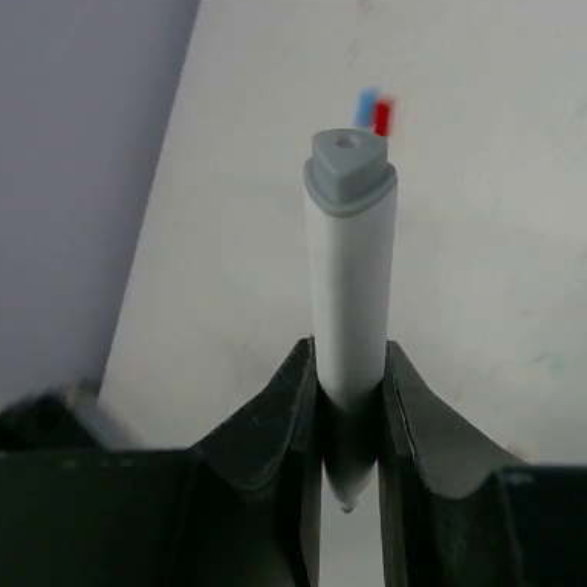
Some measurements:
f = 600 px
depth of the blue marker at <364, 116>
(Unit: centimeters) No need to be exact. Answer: 46 centimeters
